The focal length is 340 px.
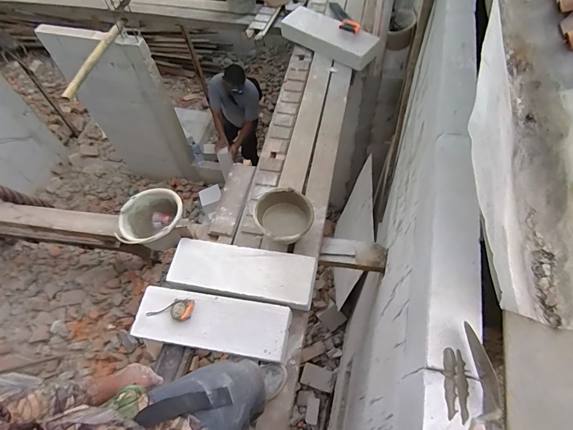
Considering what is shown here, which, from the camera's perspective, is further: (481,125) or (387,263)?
(387,263)

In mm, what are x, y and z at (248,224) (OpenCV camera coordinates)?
(-184, 46, 1689)

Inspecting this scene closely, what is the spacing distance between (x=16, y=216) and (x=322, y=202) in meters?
1.629

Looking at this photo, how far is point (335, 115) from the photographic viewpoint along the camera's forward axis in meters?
1.930

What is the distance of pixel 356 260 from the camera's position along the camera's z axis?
1593 millimetres

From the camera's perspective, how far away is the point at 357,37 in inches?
83.00

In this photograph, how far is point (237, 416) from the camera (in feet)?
2.396

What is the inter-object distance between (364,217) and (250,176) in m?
1.142

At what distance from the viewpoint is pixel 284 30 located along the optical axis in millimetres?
2313

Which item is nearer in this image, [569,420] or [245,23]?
[569,420]

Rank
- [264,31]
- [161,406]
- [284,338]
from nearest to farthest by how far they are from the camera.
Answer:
1. [161,406]
2. [284,338]
3. [264,31]

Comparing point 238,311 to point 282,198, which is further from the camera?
point 282,198

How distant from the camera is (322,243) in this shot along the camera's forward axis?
1649 mm

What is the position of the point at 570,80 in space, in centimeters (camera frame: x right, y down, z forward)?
(90.2, -42.7, 109.1)

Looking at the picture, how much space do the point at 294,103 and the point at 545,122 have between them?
129.7 cm

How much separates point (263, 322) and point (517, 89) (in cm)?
123.0

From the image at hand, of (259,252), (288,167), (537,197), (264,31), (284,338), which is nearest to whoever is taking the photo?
(537,197)

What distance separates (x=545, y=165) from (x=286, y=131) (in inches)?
49.03

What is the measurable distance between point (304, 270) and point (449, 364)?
778 millimetres

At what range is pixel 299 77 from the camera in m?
2.140

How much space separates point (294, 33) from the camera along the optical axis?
2265 mm

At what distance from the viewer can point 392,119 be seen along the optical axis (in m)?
2.605

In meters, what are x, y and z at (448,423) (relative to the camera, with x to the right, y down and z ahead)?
(0.278, 0.357, 0.590)
